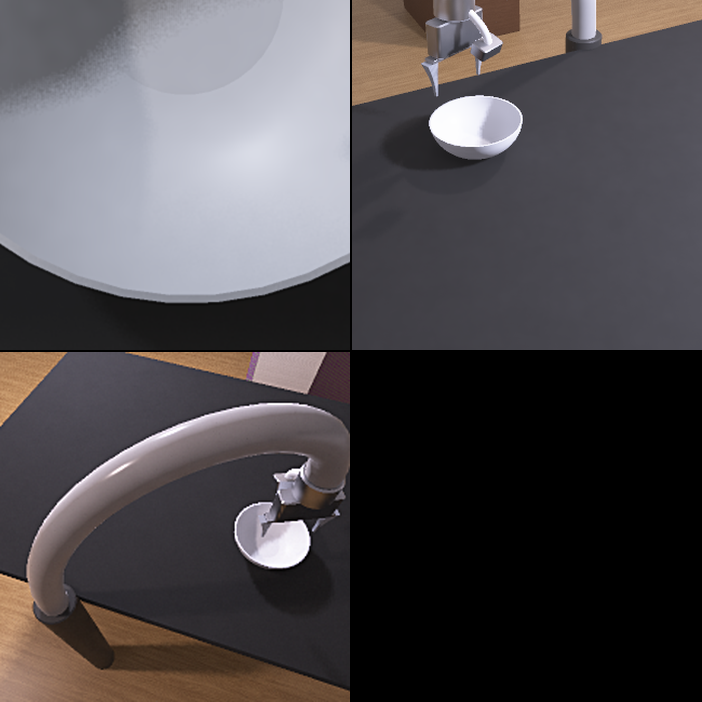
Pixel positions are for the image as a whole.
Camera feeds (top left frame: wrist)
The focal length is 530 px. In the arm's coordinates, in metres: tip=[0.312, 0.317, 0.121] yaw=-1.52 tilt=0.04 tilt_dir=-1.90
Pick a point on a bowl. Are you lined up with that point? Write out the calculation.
Bowl: pixel (175, 91)
Going straight down, the gripper lands at: (189, 102)
Offset right in the picture: about -0.006 m
Offset up in the picture: about 0.003 m
Picture right, in the arm's axes = (cos(yaw), sin(yaw)) = (cos(-1.52), sin(-1.52)) = (0.051, -0.999)
Picture up, in the arm's axes = (-sin(yaw), cos(yaw)) = (0.999, 0.051)
Move = offset right * picture right + offset up * picture up = -0.006 * (0.051, -0.999) + 0.003 * (0.999, 0.051) = (0.003, 0.006) m
Goal = tip + move = (0.312, 0.317) + (0.003, 0.006) = (0.315, 0.323) m
Distance to move = sqrt(0.003^2 + 0.006^2) = 0.007 m
Lined up (within 0.02 m)? 0.007 < 0.02, so yes
